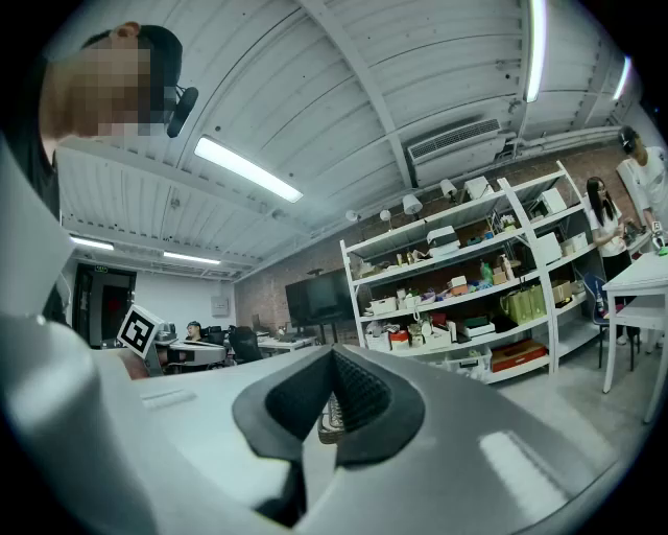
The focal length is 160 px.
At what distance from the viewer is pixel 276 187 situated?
5.009 ft

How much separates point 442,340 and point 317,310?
1570mm

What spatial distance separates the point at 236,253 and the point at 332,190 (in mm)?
2828

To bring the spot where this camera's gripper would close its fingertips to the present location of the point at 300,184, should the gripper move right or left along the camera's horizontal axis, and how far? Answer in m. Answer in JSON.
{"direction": "left", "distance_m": 0.459}

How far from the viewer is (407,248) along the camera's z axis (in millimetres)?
2068

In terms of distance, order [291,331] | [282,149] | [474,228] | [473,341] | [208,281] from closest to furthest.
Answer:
[473,341] → [282,149] → [474,228] → [291,331] → [208,281]

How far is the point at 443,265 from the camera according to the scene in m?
1.741

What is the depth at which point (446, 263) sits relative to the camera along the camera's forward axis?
66.93 inches

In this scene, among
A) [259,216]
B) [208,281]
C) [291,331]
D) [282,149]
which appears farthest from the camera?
[208,281]

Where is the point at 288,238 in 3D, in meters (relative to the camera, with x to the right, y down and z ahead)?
(-1.016, -0.646, 3.410)

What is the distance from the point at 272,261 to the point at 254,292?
1.193 metres

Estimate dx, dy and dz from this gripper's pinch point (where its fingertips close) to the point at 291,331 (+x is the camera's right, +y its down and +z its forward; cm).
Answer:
(-72.8, 105.7, 246.6)

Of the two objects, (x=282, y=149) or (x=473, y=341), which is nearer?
(x=473, y=341)

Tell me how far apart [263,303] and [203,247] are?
6.351 feet

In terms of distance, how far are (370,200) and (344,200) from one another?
0.454 metres

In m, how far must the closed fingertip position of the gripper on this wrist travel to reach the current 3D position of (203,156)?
1.696

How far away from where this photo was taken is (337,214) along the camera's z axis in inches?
113.11

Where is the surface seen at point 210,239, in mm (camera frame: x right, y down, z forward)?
(-2502, -564, 2683)

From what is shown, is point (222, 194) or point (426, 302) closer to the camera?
point (426, 302)

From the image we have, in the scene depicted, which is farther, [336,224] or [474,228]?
[336,224]

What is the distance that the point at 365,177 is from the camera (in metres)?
2.055

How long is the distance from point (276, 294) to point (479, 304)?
3.676 metres

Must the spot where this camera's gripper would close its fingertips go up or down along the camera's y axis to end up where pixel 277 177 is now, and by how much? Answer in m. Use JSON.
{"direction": "up", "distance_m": 0.967}

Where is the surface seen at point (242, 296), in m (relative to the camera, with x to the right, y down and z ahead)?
(-2.761, 0.862, 4.334)

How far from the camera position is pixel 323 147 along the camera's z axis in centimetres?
150.2

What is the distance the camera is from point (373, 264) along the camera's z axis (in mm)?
2322

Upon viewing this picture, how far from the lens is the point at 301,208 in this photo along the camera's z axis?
2.504m
